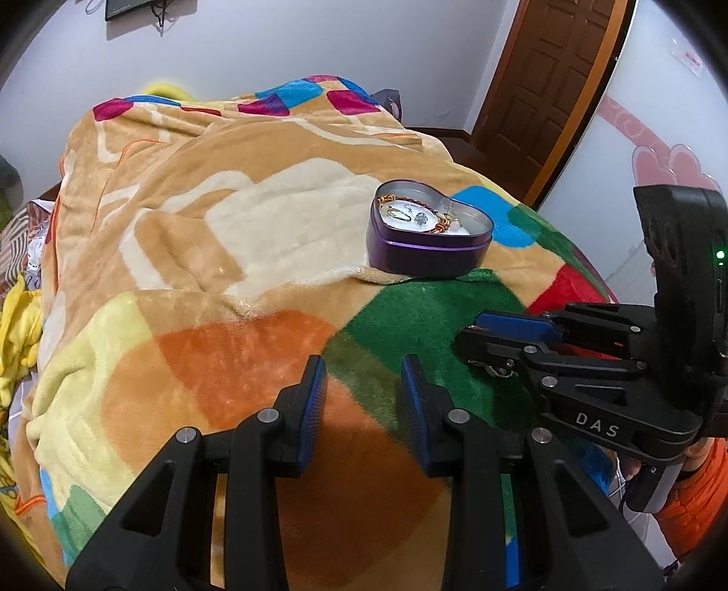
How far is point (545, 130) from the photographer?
1.286m

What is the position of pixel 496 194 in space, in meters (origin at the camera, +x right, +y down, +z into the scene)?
(0.166, -0.124, 0.310)

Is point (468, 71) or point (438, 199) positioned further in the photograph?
point (468, 71)

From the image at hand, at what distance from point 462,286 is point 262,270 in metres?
0.145

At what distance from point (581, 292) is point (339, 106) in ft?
2.073

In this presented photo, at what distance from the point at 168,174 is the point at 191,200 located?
0.065 metres

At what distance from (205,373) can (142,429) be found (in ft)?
0.141

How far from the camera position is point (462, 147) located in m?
1.821

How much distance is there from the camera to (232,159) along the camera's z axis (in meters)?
0.242

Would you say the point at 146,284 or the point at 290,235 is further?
the point at 290,235

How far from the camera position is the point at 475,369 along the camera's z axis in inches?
6.18

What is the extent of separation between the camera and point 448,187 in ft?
0.947

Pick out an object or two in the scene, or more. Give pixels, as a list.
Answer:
- brown door (546, 82)

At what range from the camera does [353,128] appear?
52.0cm

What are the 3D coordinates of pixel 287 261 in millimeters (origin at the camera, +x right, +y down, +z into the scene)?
(-55, -23, 194)

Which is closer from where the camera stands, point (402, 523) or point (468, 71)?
point (402, 523)

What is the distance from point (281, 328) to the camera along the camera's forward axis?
0.521 feet

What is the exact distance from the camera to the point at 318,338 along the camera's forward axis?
0.519ft
